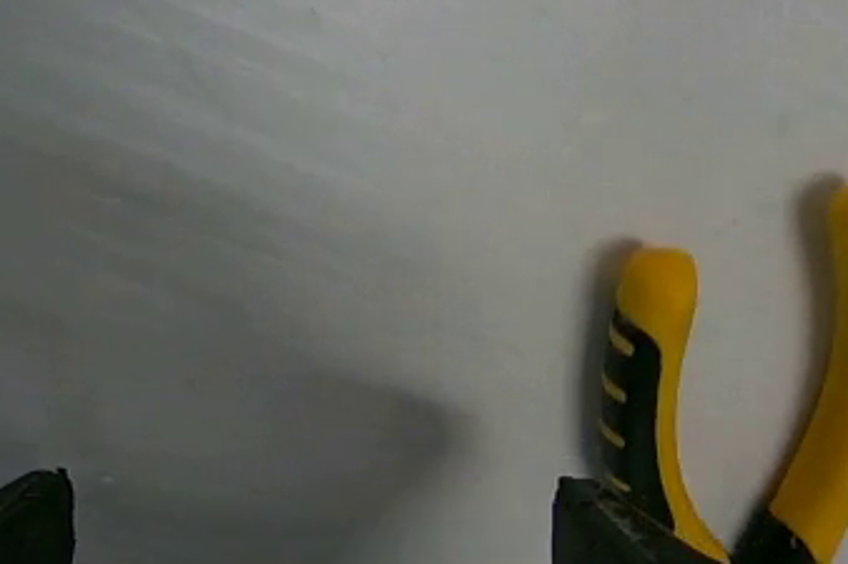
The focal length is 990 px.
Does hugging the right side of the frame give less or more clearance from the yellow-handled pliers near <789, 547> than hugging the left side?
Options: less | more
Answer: less
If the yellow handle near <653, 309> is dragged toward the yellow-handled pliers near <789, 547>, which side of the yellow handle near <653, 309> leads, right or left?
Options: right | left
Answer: right
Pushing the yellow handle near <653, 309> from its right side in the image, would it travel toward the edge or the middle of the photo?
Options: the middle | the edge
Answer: the middle
